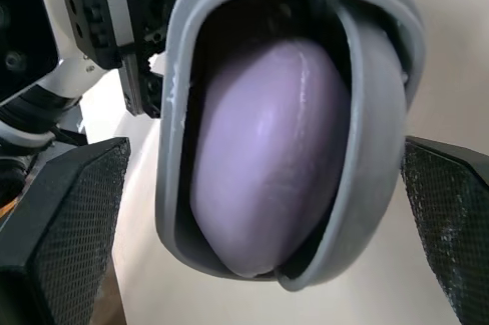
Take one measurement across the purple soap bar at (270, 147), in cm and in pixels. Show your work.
Physical size: about 4.4 cm
Opposite edges: (249, 276), (289, 40)
Apparent size = sqrt((289 - 249)^2 + (276 - 40)^2) = 239 px
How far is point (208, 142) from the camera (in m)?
0.075
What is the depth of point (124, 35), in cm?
14.4
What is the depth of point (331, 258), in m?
0.070
